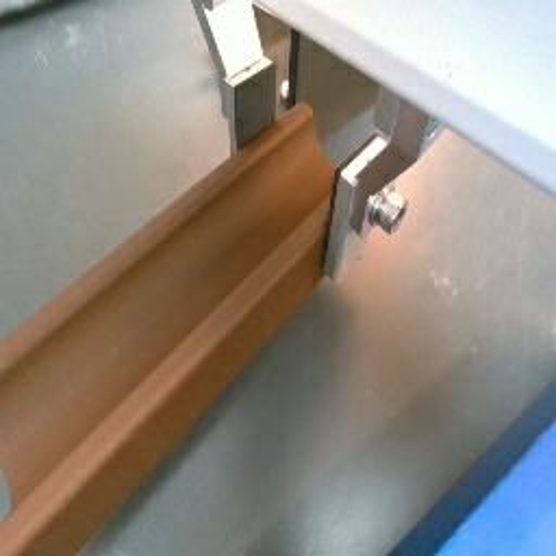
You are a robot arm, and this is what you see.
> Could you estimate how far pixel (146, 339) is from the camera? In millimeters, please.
The camera is 127 mm from pixel (146, 339).
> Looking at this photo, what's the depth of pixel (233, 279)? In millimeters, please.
Its depth is about 142 mm.
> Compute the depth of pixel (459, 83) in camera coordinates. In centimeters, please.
Around 6.1 cm.
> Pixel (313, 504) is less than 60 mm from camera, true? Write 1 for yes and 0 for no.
0
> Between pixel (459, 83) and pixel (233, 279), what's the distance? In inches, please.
Best guess: 3.9 in.
